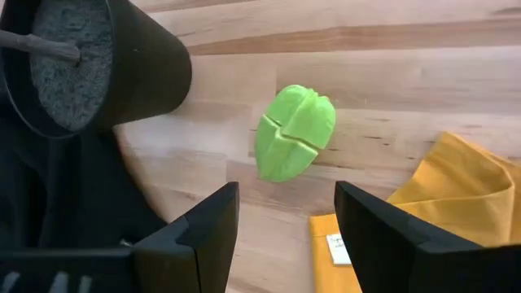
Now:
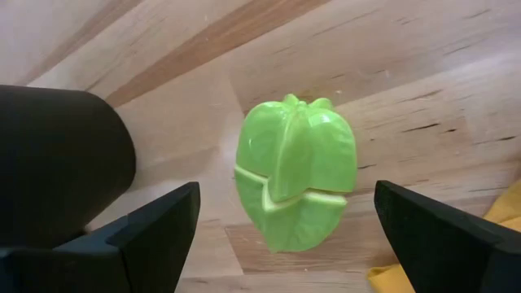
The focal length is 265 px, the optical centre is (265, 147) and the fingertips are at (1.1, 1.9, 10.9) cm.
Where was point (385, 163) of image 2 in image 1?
[345, 151]
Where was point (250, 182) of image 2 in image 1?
[268, 126]
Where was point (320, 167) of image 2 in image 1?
[312, 129]
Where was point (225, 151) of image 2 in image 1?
[253, 111]
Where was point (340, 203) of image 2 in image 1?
[314, 153]
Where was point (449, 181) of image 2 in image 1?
[376, 173]
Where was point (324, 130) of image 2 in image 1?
[322, 110]
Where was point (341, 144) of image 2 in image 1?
[327, 120]
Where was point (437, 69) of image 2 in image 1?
[391, 108]
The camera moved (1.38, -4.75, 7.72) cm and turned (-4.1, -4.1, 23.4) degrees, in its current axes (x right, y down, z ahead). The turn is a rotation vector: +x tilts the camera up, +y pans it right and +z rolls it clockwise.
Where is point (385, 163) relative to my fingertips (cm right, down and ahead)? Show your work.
In image 1: (345, 151)
Lens distortion: small
Corrected for the turn = (345, 151) rotated by (4.1, 4.1, -23.4) degrees = (357, 95)
Shift in y = 95 - 163 = -68 px
Pixels from centre = 95 - 147 = -52 px
Depth = (focal length * move down - pixels from centre * move ahead) / shift = (265 * (-4.75) - (-52) * 7.72) / (-68) = (-1258.75 - (-401.44)) / (-68) = -857.31 / (-68) = 12.6 cm
Right of the camera = (x - centre x) * depth / focal length = (385 - 265) * 12.6 / 265 = 5.7 cm
Down from the camera = (y - centre y) * depth / focal length = (163 - 147) * 12.6 / 265 = 0.8 cm
Offset = (right, down, depth) - fingertips = (5.7, 0.8, 12.6) - (1.1, 1.9, 10.9) = (4.6, -1.1, 1.7) cm
Is that point where the fingertips would close? no
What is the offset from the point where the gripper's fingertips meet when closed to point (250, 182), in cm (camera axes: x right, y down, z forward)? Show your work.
In image 1: (268, 126)
Lens distortion: small
Corrected for the turn = (268, 126) rotated by (4.1, 4.1, -23.4) degrees = (274, 104)
Shift in y = 104 - 182 = -78 px
Pixels from centre = 104 - 147 = -43 px
Depth = (focal length * move down - pixels from centre * move ahead) / shift = (265 * (-4.75) - (-43) * 7.72) / (-78) = (-1258.75 - (-331.96)) / (-78) = -926.79 / (-78) = 11.9 cm
Right of the camera = (x - centre x) * depth / focal length = (250 - 265) * 11.9 / 265 = -0.7 cm
Down from the camera = (y - centre y) * depth / focal length = (182 - 147) * 11.9 / 265 = 1.6 cm
Offset = (right, down, depth) - fingertips = (-0.7, 1.6, 11.9) - (1.1, 1.9, 10.9) = (-1.8, -0.3, 1.0) cm
Is that point where the fingertips would close? maybe
